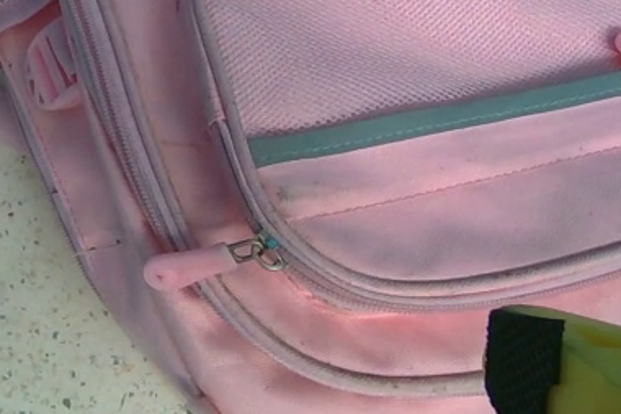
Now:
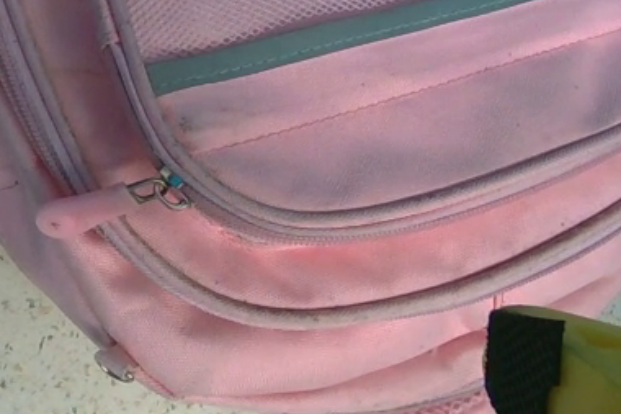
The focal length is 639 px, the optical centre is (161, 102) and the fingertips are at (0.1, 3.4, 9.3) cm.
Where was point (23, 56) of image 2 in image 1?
[137, 128]
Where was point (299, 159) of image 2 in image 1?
[383, 232]
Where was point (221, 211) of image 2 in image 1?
[312, 274]
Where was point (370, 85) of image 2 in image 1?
[448, 169]
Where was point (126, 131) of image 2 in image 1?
[225, 198]
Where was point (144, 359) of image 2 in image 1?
[229, 412]
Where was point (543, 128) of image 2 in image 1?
[616, 218]
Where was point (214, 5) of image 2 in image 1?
[308, 91]
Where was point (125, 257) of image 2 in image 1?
[218, 314]
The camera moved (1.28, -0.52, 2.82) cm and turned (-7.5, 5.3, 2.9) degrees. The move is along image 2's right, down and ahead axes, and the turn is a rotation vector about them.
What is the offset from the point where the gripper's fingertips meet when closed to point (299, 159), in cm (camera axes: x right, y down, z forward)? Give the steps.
Match in image 1: (383, 232)
Lens distortion: small
Without the rotation = (383, 232) rotated by (7.5, -5.3, -2.9) degrees = (319, 135)
Shift in y = 135 - 159 = -24 px
Pixels from centre = 135 - 102 = 33 px
Depth = (focal length * move down - pixels from centre * move ahead) / shift = (639 * (-0.52) - 33 * 2.82) / (-24) = (-332.28 - 93.06) / (-24) = -425.34 / (-24) = 17.7 cm
Right of the camera = (x - centre x) * depth / focal length = (299 - 161) * 17.7 / 639 = 3.8 cm
Down from the camera = (y - centre y) * depth / focal length = (159 - 102) * 17.7 / 639 = 1.6 cm
From the fingertips = (right, down, depth) - fingertips = (3.8, 1.6, 17.7) - (0.1, 3.4, 9.3) = (3.7, -1.8, 8.4) cm
Between the fingers? no
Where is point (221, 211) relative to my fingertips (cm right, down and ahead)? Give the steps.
Match in image 1: (312, 274)
Lens distortion: small
Without the rotation = (312, 274) rotated by (7.5, -5.3, -2.9) degrees = (254, 179)
Shift in x = 254 - 221 = 33 px
Pixels from centre = 254 - 161 = 93 px
Depth = (focal length * move right - pixels from centre * move ahead) / shift = (639 * 1.28 - 93 * 2.82) / 33 = (817.92 - 262.26) / 33 = 555.66 / 33 = 16.8 cm
Right of the camera = (x - centre x) * depth / focal length = (221 - 161) * 16.8 / 639 = 1.6 cm
Down from the camera = (y - centre y) * depth / focal length = (211 - 102) * 16.8 / 639 = 2.9 cm
From the fingertips = (right, down, depth) - fingertips = (1.6, 2.9, 16.8) - (0.1, 3.4, 9.3) = (1.5, -0.5, 7.5) cm
Between the fingers? no
